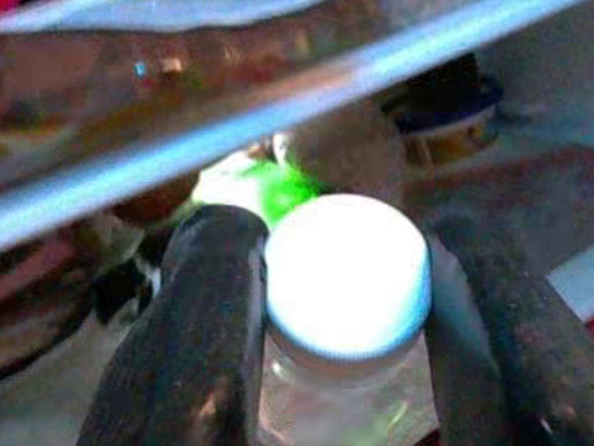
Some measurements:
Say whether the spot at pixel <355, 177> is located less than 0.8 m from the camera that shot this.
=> Yep.
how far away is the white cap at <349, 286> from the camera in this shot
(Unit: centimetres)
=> About 8.6 cm.
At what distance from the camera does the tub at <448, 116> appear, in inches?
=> About 19.6 in.
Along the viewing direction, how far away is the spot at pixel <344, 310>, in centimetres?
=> About 8.5 cm.
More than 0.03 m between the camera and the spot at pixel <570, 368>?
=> Yep.
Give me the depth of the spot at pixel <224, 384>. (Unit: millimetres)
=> About 61 mm.
